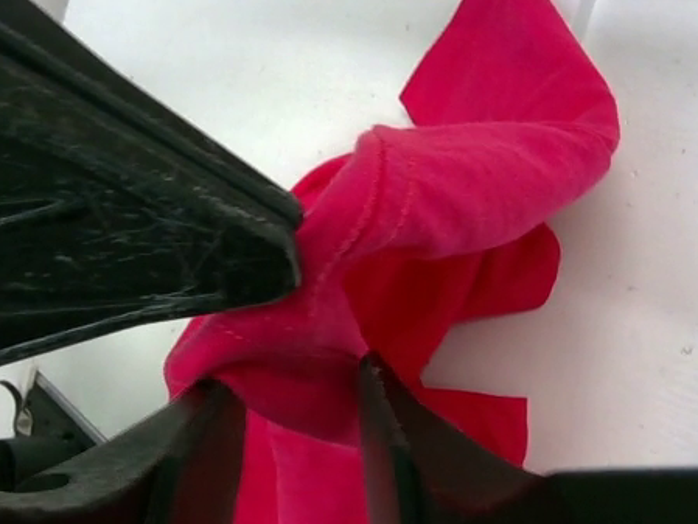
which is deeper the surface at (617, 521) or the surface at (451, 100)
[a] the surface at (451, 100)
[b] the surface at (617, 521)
[a] the surface at (451, 100)
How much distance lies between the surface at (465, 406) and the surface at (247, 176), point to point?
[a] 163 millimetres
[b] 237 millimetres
[b] 237 millimetres
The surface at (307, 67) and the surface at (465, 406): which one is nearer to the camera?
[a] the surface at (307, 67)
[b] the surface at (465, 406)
[b] the surface at (465, 406)
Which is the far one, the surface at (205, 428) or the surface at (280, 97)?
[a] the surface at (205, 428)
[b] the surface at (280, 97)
[b] the surface at (280, 97)
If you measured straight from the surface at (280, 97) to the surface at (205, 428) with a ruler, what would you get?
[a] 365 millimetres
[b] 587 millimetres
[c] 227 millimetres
[a] 365 millimetres
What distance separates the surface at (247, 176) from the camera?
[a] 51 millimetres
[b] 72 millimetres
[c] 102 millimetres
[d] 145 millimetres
[c] 102 millimetres
